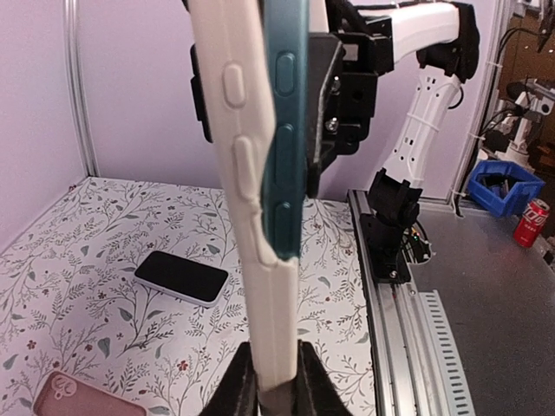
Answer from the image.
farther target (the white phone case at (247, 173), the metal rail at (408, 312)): The metal rail.
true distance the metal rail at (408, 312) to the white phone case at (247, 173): 0.45 m.
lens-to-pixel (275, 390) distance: 0.07 m.
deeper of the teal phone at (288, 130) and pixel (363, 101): Pixel (363, 101).
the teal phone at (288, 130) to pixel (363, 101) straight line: 0.12 m.
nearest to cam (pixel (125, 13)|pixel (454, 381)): Pixel (454, 381).
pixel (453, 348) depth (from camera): 0.34 m.
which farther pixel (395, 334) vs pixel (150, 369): Pixel (395, 334).
